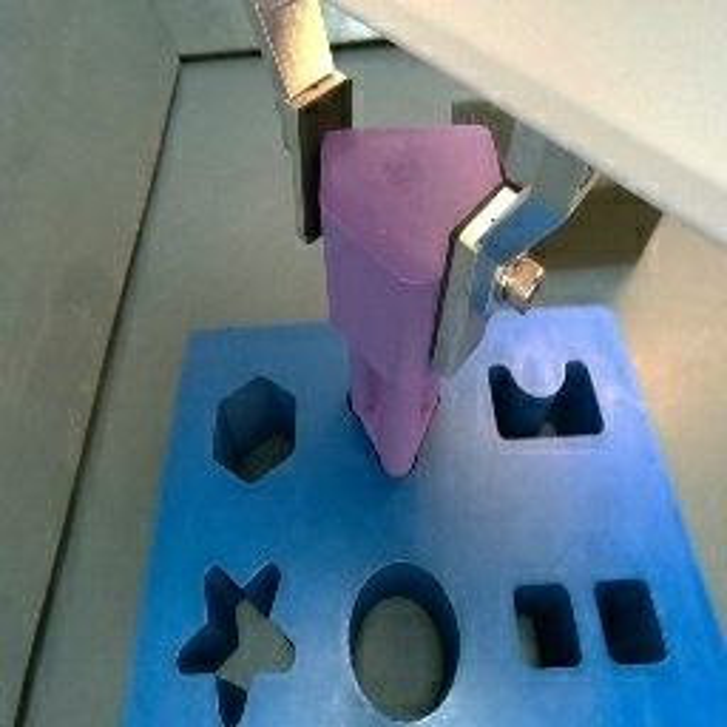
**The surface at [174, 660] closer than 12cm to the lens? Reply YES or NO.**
NO

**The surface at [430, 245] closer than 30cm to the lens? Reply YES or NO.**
YES

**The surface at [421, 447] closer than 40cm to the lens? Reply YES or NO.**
YES

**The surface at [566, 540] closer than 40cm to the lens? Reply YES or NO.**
YES

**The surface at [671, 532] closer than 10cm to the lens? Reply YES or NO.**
NO

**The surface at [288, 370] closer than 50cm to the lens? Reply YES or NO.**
YES

